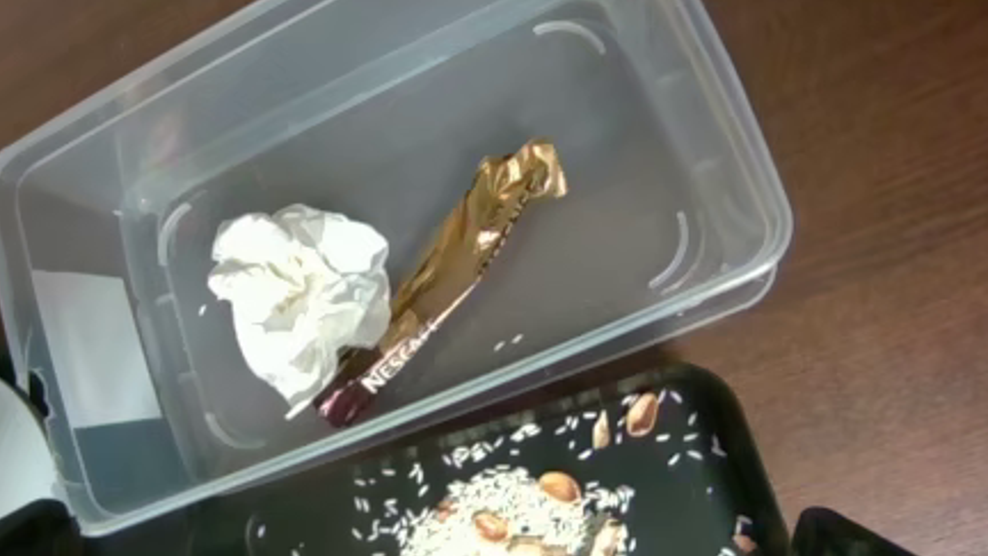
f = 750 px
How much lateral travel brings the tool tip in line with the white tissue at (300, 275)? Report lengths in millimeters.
It comes to 62 millimeters left.
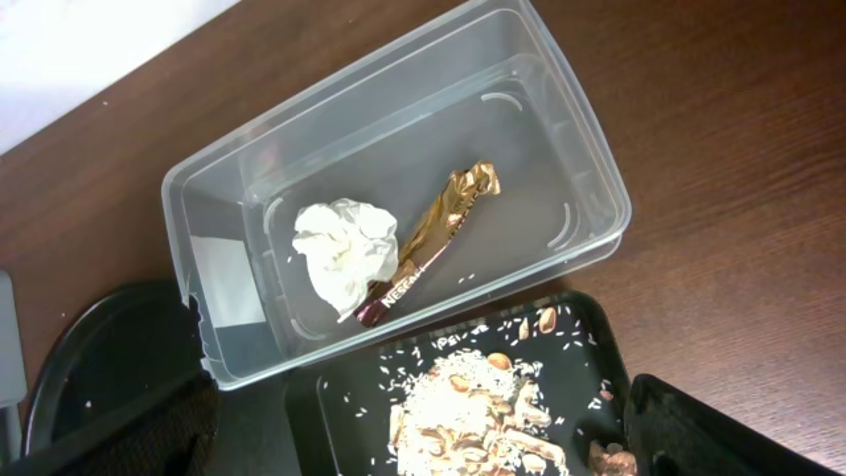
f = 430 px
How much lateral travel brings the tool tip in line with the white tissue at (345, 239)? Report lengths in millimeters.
It comes to 62 millimeters left.
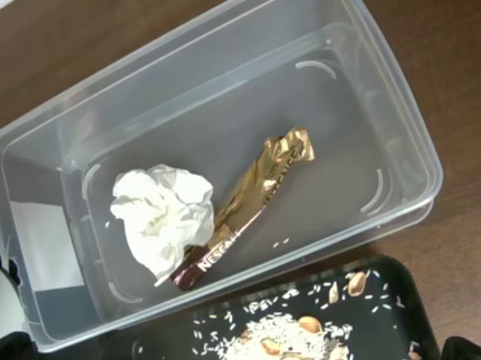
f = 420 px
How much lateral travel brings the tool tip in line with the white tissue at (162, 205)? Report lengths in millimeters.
It comes to 62 millimeters left.
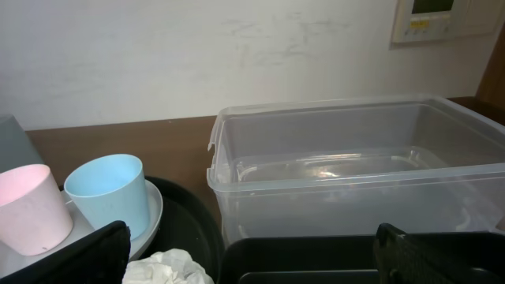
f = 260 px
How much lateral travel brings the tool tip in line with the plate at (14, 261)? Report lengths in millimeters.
It comes to 264 millimeters left.
